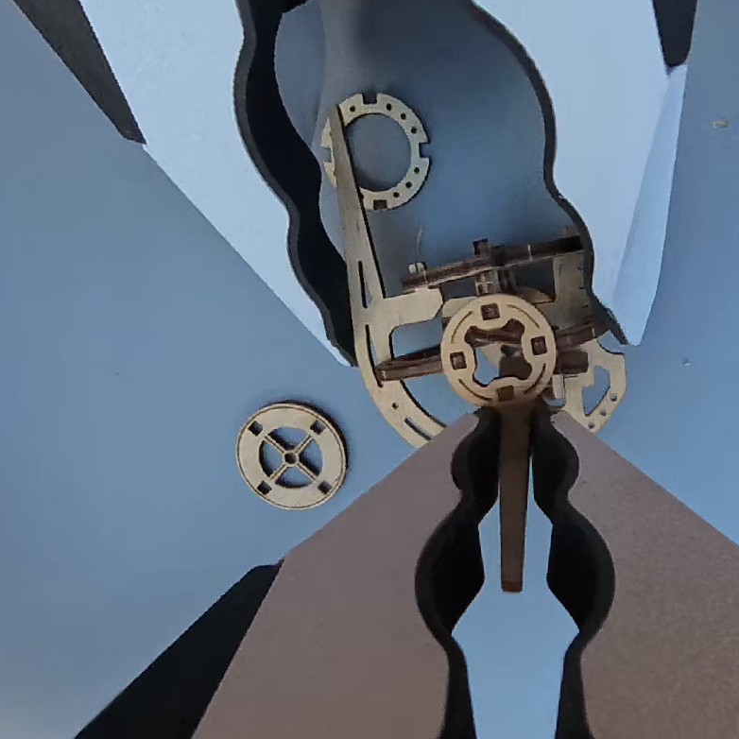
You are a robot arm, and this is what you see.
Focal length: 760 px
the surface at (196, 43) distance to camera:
13.3 centimeters.
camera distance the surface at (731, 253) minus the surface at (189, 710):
10.2 centimeters.
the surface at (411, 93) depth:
19.3 centimeters.
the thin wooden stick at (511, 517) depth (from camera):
13.4 centimeters.
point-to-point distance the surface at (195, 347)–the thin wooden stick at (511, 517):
11.2 centimeters.
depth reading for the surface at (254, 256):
16.0 centimeters.
